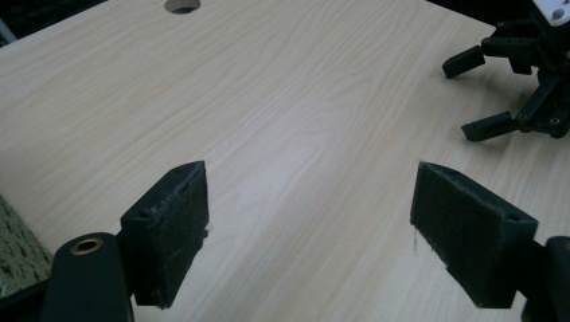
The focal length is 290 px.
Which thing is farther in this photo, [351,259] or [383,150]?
[383,150]

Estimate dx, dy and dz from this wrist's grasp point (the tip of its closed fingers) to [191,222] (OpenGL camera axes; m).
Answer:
(-0.037, -0.011, 0.028)

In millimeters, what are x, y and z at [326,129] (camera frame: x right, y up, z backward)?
(42, 31, -292)

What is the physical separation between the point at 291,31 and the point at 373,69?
0.119m

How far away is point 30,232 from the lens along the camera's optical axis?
0.215m

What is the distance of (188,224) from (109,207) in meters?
0.191

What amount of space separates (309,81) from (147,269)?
0.293m

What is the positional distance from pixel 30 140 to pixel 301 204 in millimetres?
256

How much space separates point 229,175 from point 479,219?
209 millimetres

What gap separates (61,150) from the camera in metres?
0.262

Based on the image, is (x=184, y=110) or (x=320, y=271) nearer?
(x=320, y=271)

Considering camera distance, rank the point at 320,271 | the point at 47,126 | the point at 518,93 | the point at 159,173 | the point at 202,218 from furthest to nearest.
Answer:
the point at 518,93 > the point at 47,126 > the point at 159,173 > the point at 320,271 > the point at 202,218

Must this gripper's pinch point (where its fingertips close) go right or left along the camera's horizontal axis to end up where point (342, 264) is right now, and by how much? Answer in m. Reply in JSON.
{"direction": "right", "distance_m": 0.034}

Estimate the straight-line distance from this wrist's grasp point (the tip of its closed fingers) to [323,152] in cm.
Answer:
16.7

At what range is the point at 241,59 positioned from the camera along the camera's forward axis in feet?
1.128

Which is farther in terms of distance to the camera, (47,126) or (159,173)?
(47,126)

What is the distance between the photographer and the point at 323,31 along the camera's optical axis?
1.264ft

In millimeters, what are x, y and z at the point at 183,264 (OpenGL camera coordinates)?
(-27, -29, -80)

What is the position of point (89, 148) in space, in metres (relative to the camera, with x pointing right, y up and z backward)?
(-0.178, 0.011, -0.265)

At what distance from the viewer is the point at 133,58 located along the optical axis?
33.6 centimetres

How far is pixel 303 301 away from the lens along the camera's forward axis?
0.672 feet

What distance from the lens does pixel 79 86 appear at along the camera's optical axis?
0.307 meters

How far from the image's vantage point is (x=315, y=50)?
0.362m

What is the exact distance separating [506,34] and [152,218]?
38.5 centimetres

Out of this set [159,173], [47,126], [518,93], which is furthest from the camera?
[518,93]

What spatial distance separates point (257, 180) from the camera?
0.256m

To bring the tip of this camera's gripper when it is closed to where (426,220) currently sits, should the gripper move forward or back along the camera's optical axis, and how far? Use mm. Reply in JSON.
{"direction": "back", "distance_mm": 21}
